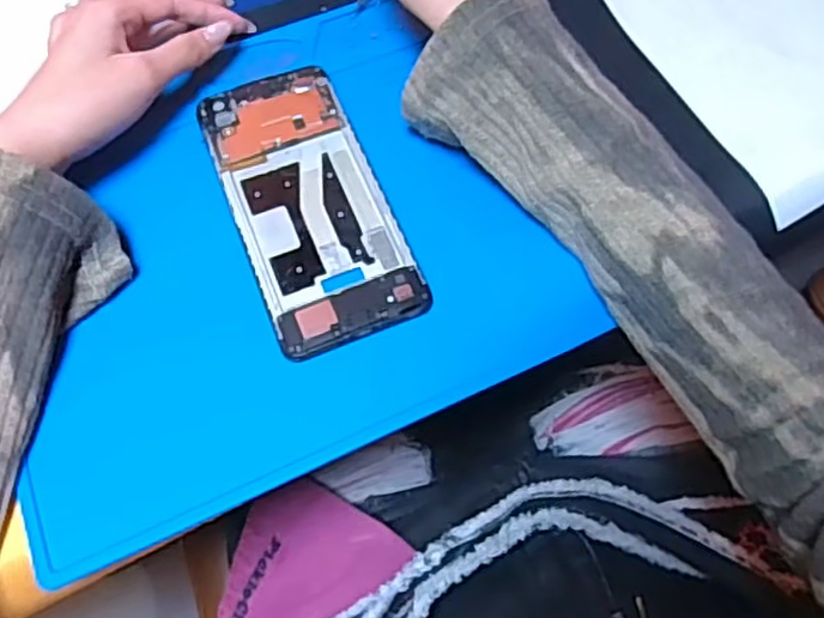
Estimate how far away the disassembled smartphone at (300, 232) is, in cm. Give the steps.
Opposite edges: (263, 79), (361, 338)
True size parallel to the image plane ≈ 13.4 cm
Apparent size = √((361 - 263)² + (338 - 79)²) = 277 px
Focal length ≈ 790 px
Distance = focal length × true size / apparent size = 790 × 13.4 / 277 = 38.2 cm
